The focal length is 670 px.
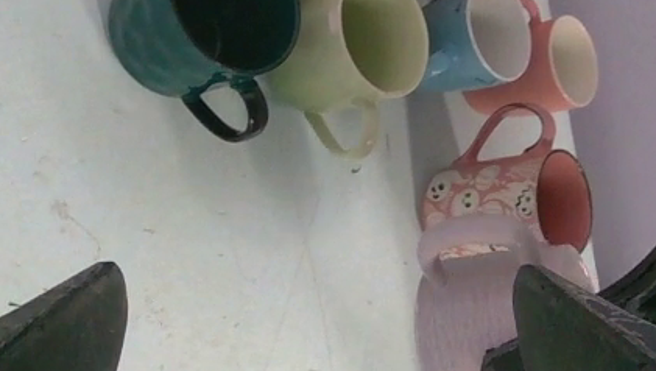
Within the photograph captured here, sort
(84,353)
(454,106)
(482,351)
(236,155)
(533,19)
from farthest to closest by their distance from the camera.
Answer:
1. (454,106)
2. (533,19)
3. (236,155)
4. (482,351)
5. (84,353)

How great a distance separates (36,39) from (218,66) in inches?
4.33

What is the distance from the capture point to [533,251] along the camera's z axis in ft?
1.202

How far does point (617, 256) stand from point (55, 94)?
688 millimetres

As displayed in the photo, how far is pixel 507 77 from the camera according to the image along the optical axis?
1.688 feet

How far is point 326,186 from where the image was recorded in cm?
51.7

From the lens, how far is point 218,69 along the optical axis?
14.51 inches

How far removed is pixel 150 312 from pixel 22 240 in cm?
8.8

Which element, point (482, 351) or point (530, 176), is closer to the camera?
point (482, 351)

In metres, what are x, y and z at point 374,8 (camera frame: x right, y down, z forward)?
(0.033, -0.124, 0.474)

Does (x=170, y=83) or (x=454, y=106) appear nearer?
(x=170, y=83)

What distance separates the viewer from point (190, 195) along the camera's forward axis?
17.23 inches

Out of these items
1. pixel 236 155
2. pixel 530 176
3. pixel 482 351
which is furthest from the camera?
pixel 530 176

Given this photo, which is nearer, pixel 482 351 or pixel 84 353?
pixel 84 353

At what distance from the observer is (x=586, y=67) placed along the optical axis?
0.607 metres

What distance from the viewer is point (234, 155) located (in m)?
0.463

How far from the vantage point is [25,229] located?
14.37 inches

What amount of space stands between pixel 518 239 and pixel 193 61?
0.665 feet

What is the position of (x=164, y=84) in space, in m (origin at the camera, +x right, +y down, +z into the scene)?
(-0.099, -0.061, 0.406)

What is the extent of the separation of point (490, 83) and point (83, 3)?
11.54 inches

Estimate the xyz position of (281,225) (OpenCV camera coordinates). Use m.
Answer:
(-0.034, 0.029, 0.484)

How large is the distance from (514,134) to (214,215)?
1.017 feet

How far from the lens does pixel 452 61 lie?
501 mm
